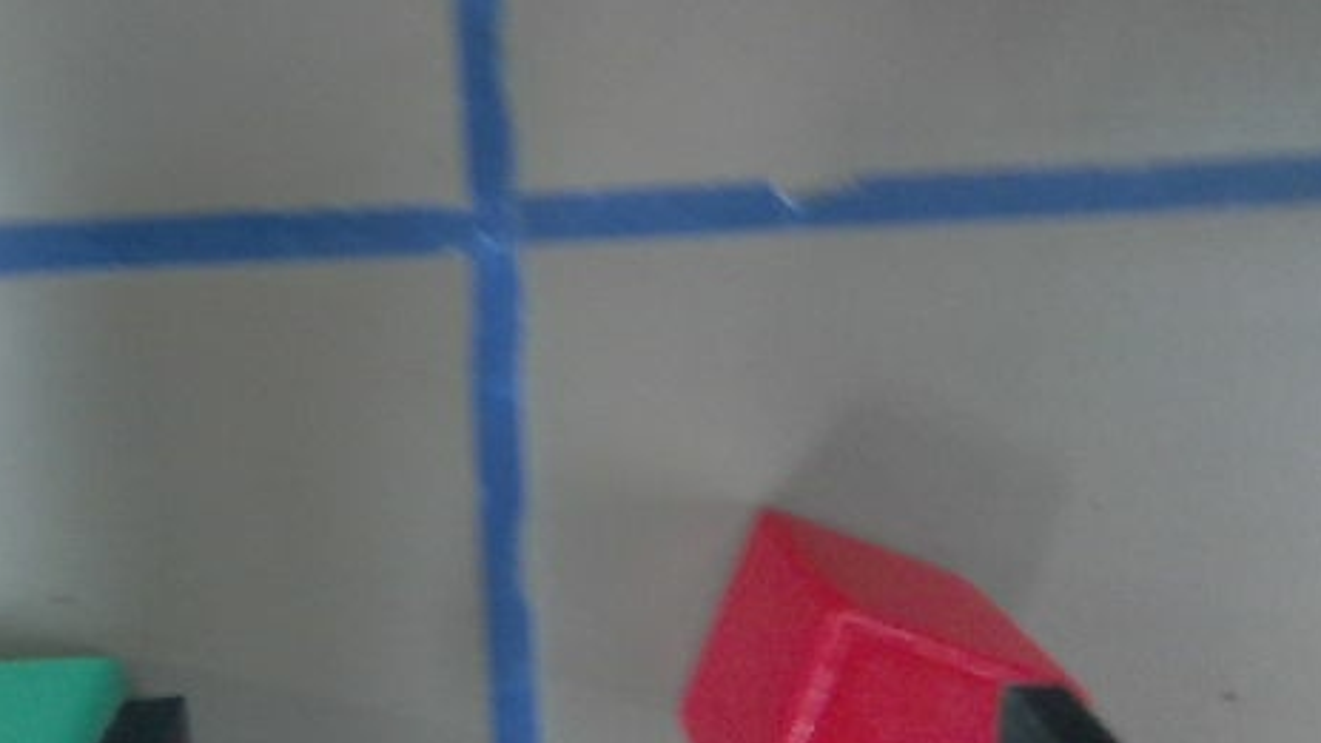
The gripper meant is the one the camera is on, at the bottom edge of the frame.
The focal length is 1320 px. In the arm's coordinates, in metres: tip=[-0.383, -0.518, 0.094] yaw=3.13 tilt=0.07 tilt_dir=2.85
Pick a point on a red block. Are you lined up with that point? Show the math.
Red block: pixel (855, 670)
Where the gripper would land: (511, 470)
Offset right in the image ≈ 0.054 m
Offset up in the image ≈ -0.023 m
Image right, in the arm's axes = (cos(yaw), sin(yaw)) = (cos(3.13), sin(3.13)) = (-1.000, 0.012)
Image up, in the arm's axes = (-sin(yaw), cos(yaw)) = (-0.012, -1.000)
Move = offset right × image right + offset up × image up = 0.054 × (-1.000, 0.012) + (-0.023) × (-0.012, -1.000) = (-0.054, 0.024) m
New position = tip + move = (-0.383, -0.518) + (-0.054, 0.024) = (-0.437, -0.494) m
Distance to move = √((-0.054)² + 0.024²) = 0.059 m
Lined up (within 0.02 m)? 0.059 ≥ 0.02, so no
